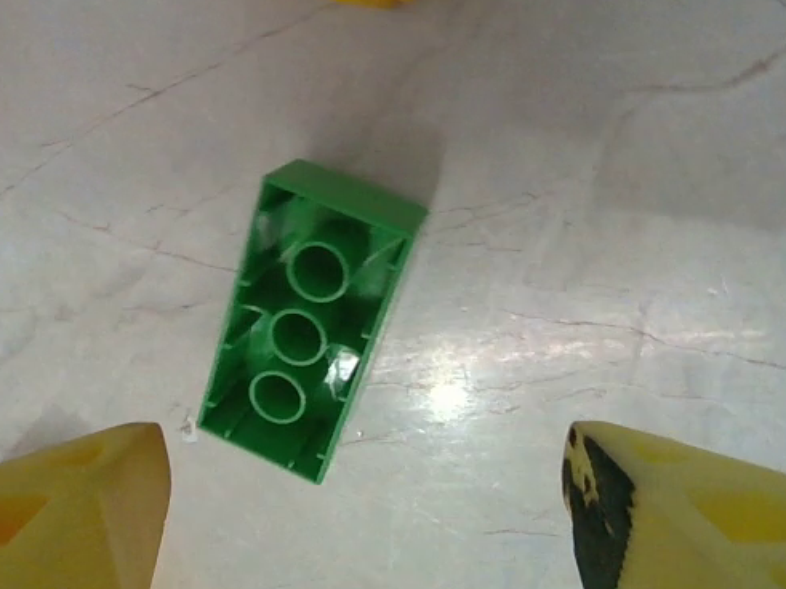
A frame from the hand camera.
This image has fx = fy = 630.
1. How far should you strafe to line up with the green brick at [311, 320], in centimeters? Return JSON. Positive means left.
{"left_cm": 1.0}
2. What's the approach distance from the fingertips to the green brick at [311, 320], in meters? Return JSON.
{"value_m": 0.039}
